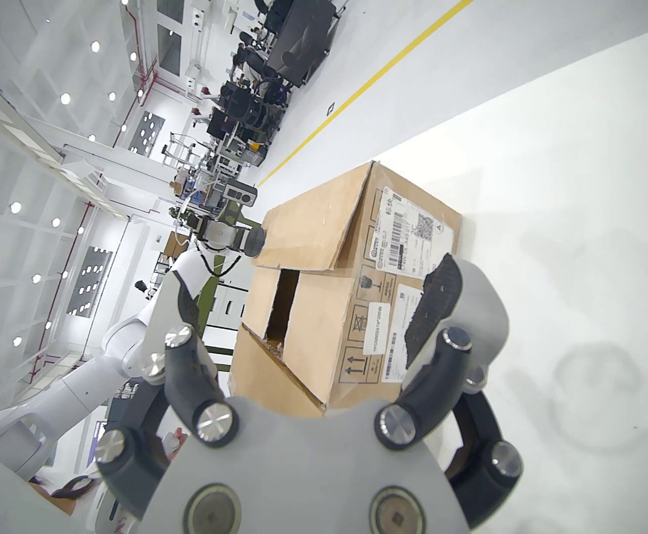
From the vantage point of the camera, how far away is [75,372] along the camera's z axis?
1.443ft

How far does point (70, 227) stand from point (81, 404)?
699.5cm

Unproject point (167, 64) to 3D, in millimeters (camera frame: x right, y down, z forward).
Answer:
(-3529, -4525, 5351)

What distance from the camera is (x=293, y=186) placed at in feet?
8.525

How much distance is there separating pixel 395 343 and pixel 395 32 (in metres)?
2.566

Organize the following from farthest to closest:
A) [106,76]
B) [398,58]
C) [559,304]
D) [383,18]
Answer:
[106,76]
[383,18]
[398,58]
[559,304]

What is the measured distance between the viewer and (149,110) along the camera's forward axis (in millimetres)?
5388

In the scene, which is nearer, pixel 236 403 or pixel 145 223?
pixel 236 403

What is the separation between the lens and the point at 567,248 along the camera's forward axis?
0.669 feet

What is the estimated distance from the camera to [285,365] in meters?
0.287

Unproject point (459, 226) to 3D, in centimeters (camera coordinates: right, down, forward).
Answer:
(18.2, -3.7, 30.0)

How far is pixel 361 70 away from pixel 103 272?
6463 mm

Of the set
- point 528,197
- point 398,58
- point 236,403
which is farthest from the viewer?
point 398,58

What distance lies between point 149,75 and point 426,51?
269.94 inches

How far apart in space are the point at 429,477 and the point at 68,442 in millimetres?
6555

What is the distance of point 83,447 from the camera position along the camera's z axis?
3.710 m

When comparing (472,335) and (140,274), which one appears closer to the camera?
(472,335)

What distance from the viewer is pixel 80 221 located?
5.259 metres

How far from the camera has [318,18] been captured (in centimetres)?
275.7

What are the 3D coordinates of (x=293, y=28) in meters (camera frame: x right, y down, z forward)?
(-0.278, -2.752, 2.757)

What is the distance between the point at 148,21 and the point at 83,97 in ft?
7.175

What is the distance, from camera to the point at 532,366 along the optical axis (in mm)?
203

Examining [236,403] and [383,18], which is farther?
[383,18]
